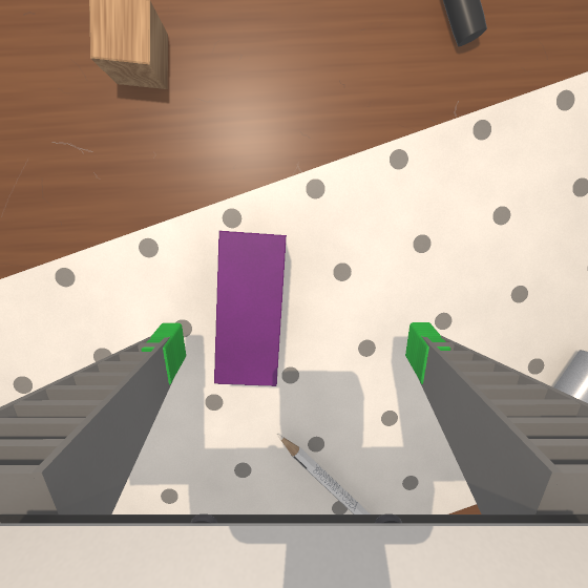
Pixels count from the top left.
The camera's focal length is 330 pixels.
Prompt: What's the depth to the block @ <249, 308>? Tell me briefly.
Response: The depth of the block @ <249, 308> is 5 inches.

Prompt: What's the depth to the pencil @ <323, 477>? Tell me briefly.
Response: The depth of the pencil @ <323, 477> is 7 inches.

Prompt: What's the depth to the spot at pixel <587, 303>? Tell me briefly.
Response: The depth of the spot at pixel <587, 303> is 7 inches.

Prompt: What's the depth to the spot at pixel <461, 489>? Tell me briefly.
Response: The depth of the spot at pixel <461, 489> is 8 inches.

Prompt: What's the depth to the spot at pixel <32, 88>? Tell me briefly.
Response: The depth of the spot at pixel <32, 88> is 6 inches.

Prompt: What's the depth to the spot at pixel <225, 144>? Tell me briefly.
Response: The depth of the spot at pixel <225, 144> is 6 inches.

